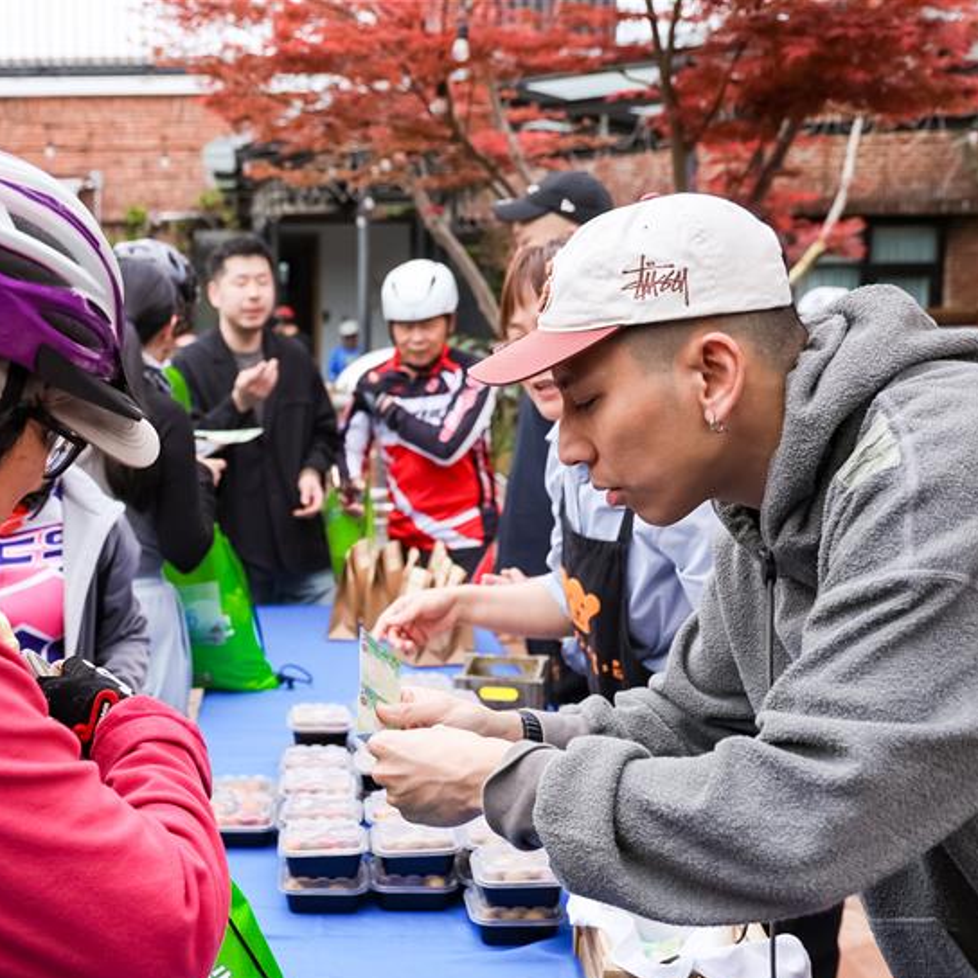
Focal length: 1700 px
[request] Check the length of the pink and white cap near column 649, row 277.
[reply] The true length of the pink and white cap near column 649, row 277, not its pixel size, is 0.24m.
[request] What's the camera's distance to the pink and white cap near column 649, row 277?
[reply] The pink and white cap near column 649, row 277 lies at roughly 1.24m from the camera.
